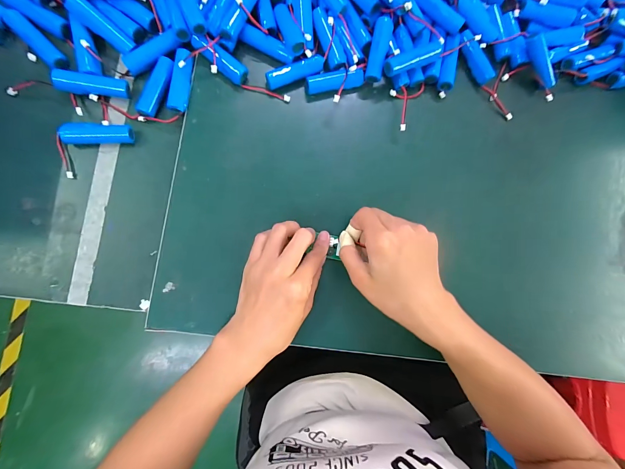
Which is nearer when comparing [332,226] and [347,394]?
[332,226]

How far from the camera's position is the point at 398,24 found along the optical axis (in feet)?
1.10

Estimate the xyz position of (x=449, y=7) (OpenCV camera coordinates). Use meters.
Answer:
(0.157, -0.261, 0.329)

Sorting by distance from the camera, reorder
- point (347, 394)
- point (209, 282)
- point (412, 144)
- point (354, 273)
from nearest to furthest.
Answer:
point (354, 273), point (209, 282), point (412, 144), point (347, 394)

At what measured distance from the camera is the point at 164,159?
324 mm

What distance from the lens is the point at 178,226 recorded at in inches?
12.54

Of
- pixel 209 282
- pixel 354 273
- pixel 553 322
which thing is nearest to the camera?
pixel 354 273

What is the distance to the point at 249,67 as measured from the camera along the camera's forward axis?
335 millimetres

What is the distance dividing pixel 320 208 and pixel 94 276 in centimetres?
26.1

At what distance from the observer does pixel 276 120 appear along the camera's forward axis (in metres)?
0.34

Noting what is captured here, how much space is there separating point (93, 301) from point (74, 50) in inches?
10.69

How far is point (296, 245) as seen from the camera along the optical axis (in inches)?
10.82

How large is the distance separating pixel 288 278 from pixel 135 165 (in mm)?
222

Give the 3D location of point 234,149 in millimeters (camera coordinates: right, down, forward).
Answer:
(-89, -97, 328)

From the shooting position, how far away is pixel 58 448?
94.1 cm

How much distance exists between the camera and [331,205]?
342 mm

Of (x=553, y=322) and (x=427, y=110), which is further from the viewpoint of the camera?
(x=553, y=322)

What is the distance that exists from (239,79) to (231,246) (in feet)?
0.62

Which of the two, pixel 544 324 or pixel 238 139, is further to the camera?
pixel 544 324

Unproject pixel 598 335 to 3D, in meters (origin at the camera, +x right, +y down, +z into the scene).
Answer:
(0.395, 0.139, 0.400)

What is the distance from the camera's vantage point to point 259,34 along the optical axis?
1.053 feet

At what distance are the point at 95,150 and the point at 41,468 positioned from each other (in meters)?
1.19

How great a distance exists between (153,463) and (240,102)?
1.227 feet
